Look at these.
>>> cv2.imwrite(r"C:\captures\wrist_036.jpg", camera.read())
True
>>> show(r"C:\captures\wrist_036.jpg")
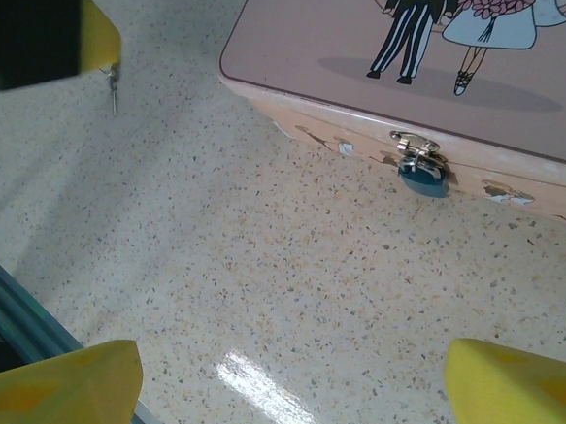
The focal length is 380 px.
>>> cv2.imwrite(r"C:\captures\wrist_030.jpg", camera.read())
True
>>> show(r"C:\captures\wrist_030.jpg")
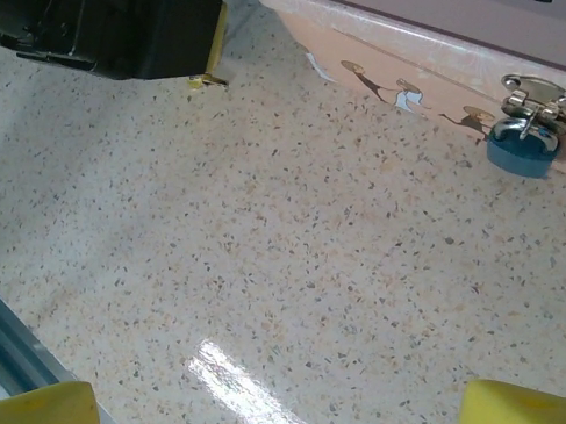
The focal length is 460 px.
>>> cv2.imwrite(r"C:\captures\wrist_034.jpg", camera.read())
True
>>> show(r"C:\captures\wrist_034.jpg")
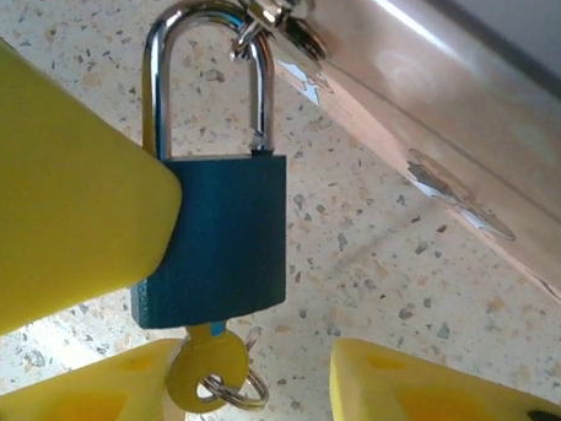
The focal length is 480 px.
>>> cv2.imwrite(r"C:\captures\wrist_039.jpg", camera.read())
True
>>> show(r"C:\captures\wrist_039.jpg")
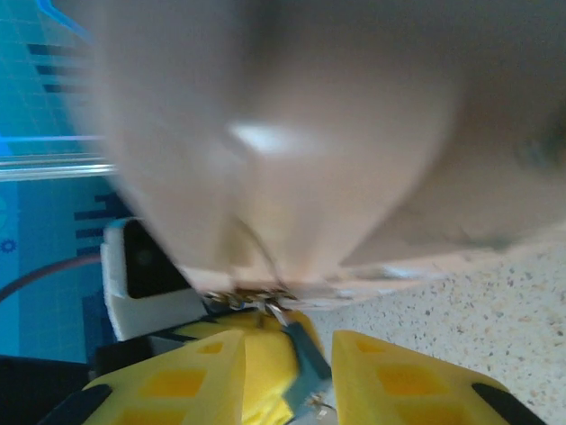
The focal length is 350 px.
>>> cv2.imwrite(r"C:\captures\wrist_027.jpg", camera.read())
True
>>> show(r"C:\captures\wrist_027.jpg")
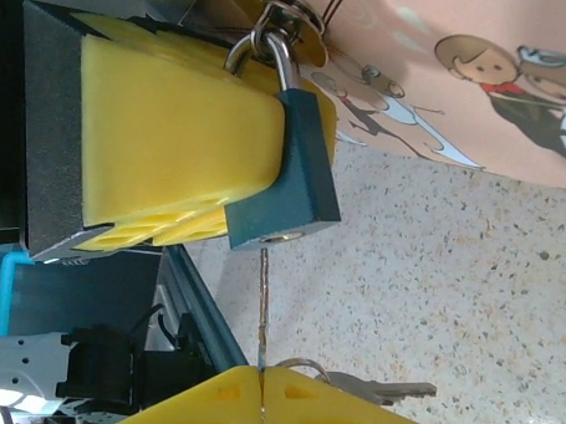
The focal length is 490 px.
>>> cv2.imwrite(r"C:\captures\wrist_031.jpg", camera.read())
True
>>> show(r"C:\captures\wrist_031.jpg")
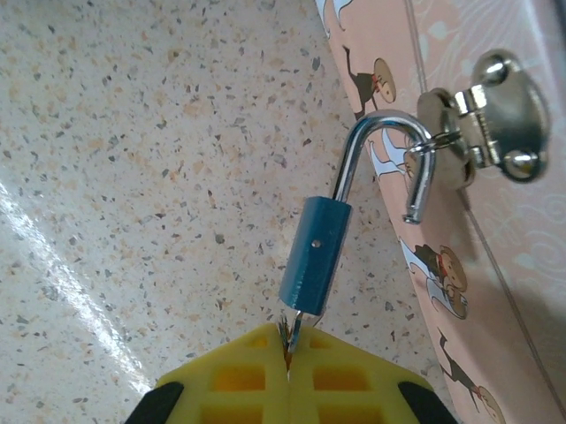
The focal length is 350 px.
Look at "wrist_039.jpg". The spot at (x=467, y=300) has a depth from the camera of 18.9 centimeters.
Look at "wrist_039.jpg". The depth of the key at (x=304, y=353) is 12.0 centimeters.
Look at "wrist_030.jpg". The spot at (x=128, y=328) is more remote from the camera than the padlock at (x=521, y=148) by 10.2 centimeters.
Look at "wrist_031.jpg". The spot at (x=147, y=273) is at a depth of 12.5 centimeters.
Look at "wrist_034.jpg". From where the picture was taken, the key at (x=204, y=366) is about 7.9 centimeters away.
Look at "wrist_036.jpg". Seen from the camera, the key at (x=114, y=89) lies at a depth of 39.3 centimeters.
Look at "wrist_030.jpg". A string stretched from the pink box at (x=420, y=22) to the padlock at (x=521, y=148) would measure 6.3 centimeters.
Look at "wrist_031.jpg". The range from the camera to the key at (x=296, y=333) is 8.1 centimeters.
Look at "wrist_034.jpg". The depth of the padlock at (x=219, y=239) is 7.1 centimeters.
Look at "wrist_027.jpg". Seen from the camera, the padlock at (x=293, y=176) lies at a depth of 8.2 centimeters.
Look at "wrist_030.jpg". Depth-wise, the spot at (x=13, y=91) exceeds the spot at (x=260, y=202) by 10.7 centimeters.
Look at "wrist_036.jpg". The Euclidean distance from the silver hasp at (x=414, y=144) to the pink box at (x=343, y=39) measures 6.3 centimeters.
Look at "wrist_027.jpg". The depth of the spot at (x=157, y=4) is 12.7 centimeters.
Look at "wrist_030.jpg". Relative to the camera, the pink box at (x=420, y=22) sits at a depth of 14.8 centimeters.
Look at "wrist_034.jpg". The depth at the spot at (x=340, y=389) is 8.7 centimeters.
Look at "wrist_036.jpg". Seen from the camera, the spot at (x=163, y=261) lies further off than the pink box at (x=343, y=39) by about 12.9 centimeters.
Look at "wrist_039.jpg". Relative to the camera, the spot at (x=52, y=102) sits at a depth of 66.3 centimeters.
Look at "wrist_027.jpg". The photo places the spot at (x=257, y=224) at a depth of 8.9 centimeters.
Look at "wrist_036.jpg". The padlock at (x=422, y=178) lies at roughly 19.9 centimeters from the camera.
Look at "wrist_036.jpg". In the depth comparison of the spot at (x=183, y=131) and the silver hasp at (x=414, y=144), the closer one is the silver hasp at (x=414, y=144).
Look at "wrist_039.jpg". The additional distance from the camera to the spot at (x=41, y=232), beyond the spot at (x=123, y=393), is 69.4 centimeters.
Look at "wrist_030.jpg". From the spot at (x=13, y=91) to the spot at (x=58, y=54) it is 22.7 centimeters.
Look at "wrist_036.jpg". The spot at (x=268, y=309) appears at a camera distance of 26.4 centimeters.
